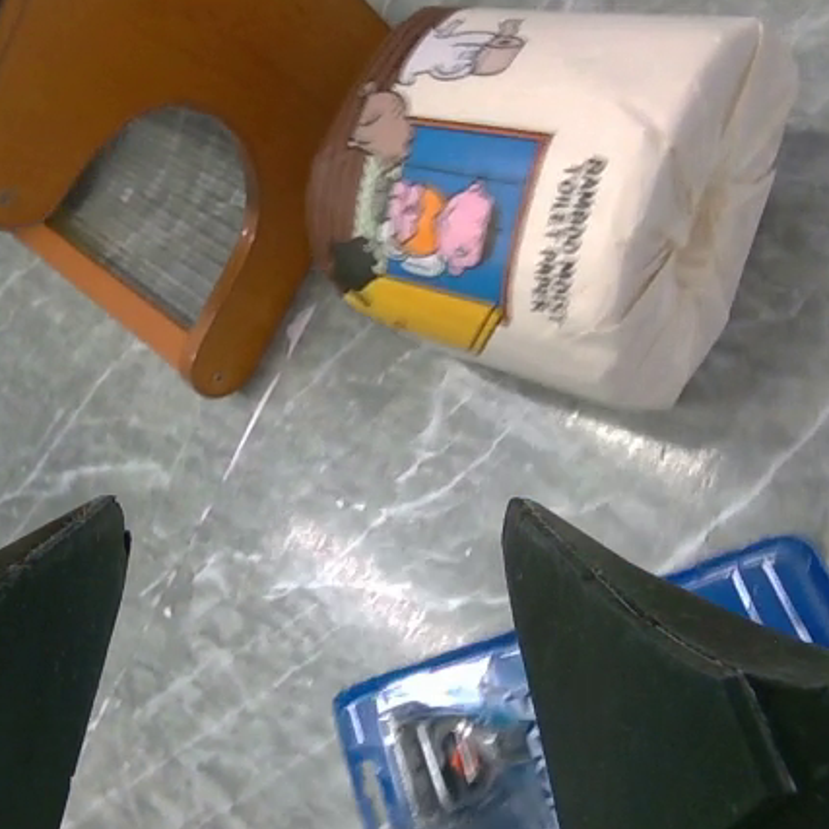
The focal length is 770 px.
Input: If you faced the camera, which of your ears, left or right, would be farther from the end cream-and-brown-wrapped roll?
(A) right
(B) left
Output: (A)
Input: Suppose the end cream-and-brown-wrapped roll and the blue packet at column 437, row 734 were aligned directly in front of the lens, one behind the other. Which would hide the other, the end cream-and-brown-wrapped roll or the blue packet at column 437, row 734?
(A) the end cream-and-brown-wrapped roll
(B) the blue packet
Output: (A)
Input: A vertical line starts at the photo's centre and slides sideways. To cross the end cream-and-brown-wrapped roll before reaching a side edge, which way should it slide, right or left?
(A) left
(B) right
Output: (B)
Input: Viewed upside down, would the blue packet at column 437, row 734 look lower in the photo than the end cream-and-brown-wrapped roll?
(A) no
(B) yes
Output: (A)
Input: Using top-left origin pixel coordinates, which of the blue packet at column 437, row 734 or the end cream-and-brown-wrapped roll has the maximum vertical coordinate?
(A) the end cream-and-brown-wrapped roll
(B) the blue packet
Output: (B)
